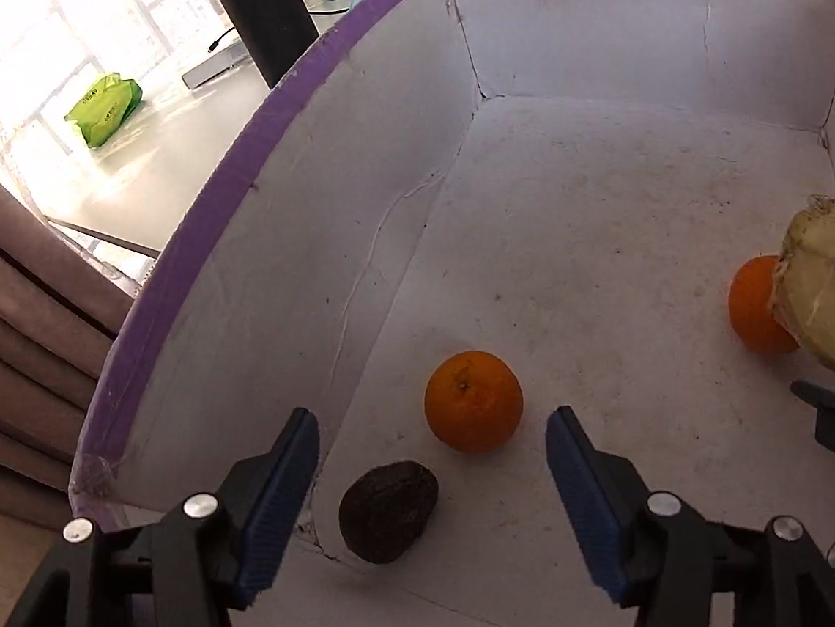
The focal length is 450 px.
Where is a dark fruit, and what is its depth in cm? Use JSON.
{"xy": [384, 512], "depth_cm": 14.8}
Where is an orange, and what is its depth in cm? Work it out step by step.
Pixel: (474, 403)
Edge pixels: (441, 363), (505, 442)
Size in the image = √((505 - 441)² + (442 - 363)²) = 102 px
Real size ≈ 3.8 cm
Distance = focal length × real size / size in the image = 450 × 3.8 / 102 = 16.8 cm
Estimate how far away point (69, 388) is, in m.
0.429
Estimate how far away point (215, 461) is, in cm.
13.4
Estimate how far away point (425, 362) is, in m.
0.205
